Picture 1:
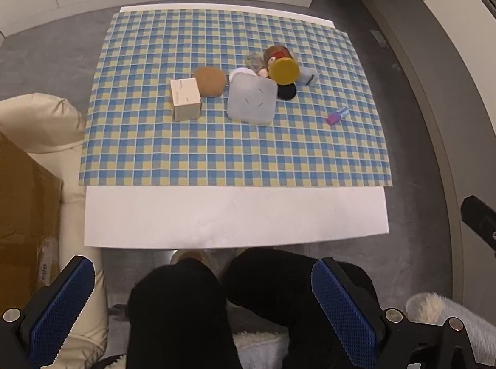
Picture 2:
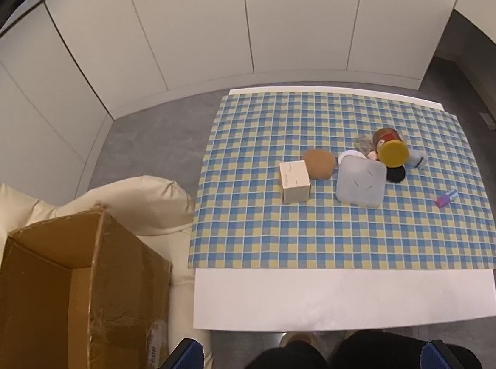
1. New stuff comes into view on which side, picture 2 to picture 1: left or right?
right
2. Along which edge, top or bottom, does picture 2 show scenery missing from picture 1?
top
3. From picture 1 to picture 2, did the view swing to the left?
yes
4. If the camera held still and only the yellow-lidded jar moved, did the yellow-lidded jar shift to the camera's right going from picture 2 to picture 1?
no
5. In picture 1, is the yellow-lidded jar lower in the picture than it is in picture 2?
no
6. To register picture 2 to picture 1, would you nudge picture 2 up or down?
up
